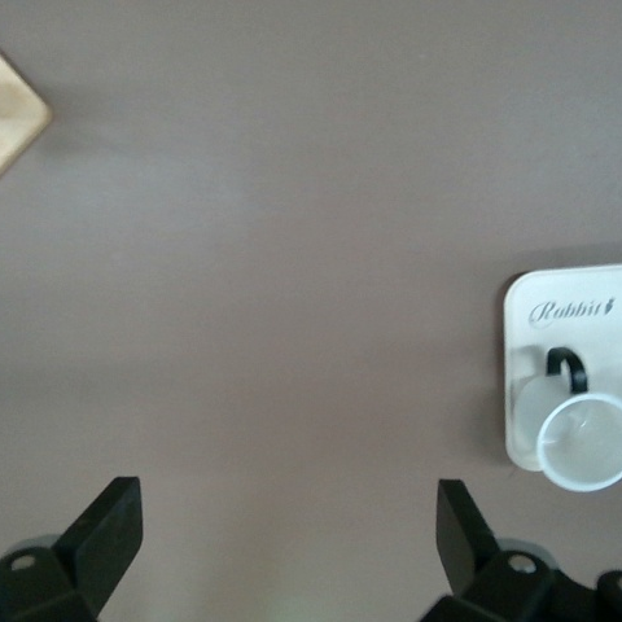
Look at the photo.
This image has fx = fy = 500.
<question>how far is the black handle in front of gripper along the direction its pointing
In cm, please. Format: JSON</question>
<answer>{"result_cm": 34.1}</answer>
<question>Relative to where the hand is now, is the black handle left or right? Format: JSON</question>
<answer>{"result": "right"}</answer>
